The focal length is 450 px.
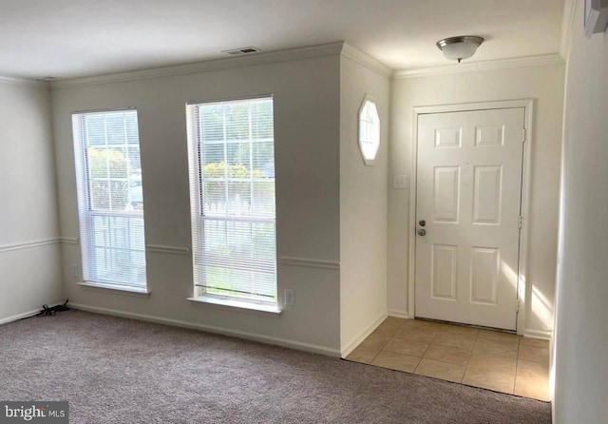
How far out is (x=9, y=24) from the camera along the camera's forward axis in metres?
2.67

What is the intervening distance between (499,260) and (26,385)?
3.75 metres

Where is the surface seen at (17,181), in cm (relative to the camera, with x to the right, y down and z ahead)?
(-279, -30, 437)

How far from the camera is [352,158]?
3479mm

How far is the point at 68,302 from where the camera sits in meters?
4.77

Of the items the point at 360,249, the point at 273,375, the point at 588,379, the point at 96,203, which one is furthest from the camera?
the point at 96,203

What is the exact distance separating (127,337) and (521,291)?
3.39 m

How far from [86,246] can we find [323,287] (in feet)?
8.80

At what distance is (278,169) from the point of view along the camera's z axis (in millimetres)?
3512

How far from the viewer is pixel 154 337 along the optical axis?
385 centimetres

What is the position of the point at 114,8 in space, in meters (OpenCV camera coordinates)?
(-1.03, -1.11, 2.43)

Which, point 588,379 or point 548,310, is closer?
point 588,379

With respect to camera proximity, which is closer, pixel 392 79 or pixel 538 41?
pixel 538 41

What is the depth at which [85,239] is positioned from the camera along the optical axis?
462 centimetres

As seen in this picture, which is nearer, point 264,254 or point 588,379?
point 588,379

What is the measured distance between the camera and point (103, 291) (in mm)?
4508

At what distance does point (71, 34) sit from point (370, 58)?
2.17 meters

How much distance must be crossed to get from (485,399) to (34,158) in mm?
4536

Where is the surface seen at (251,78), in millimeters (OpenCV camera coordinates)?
(-417, -1056, 3545)

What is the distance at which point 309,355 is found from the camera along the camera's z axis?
346cm

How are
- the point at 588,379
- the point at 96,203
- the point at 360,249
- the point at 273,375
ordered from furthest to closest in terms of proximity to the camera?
the point at 96,203
the point at 360,249
the point at 273,375
the point at 588,379

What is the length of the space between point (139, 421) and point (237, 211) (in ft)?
5.72

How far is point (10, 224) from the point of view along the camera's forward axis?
14.2 ft
